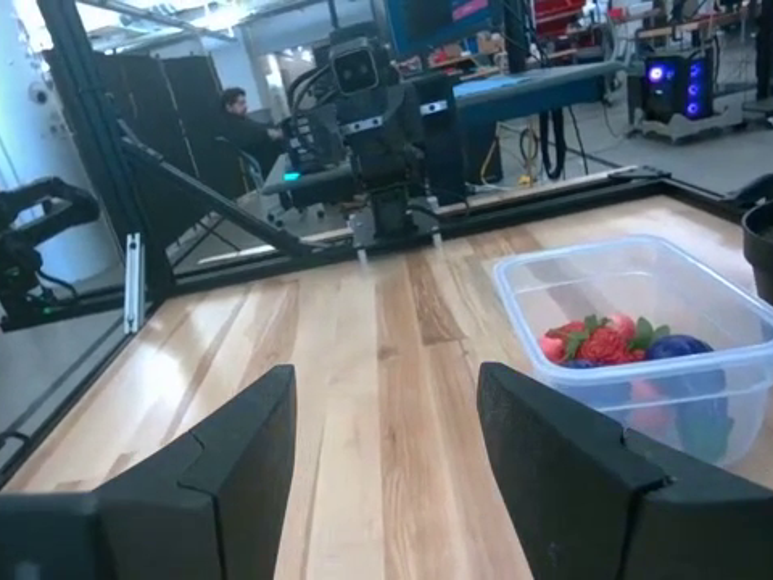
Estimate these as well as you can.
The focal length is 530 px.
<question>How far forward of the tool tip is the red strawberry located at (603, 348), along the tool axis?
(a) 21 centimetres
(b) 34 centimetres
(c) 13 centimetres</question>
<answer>a</answer>
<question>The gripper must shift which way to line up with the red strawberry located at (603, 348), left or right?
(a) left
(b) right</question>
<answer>b</answer>
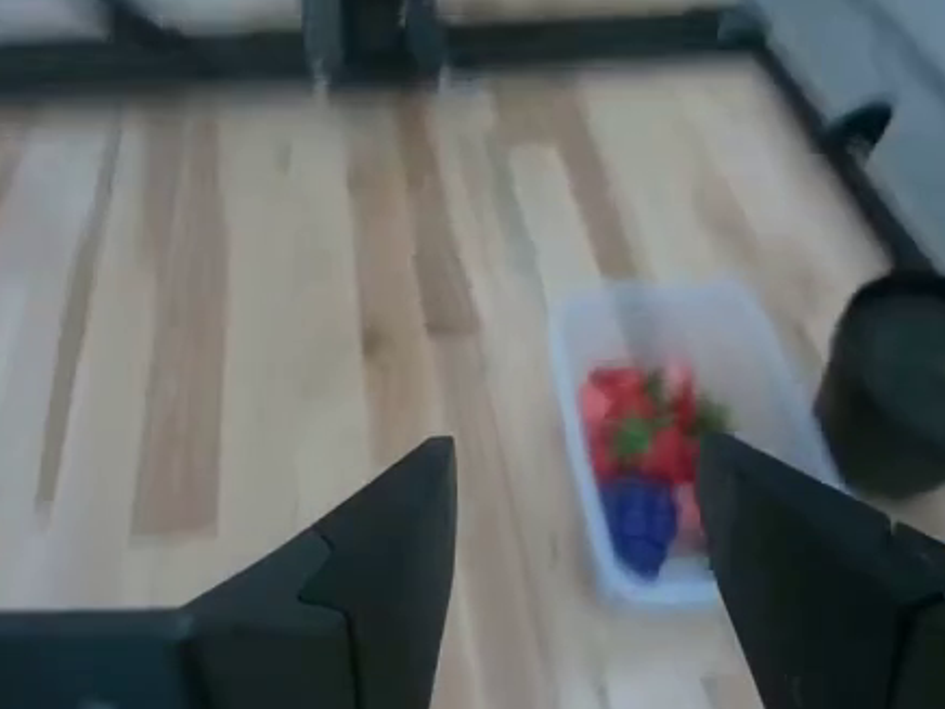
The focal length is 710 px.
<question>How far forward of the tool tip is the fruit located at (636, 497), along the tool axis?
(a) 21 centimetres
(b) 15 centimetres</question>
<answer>a</answer>
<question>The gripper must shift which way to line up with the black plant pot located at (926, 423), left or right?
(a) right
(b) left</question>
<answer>a</answer>
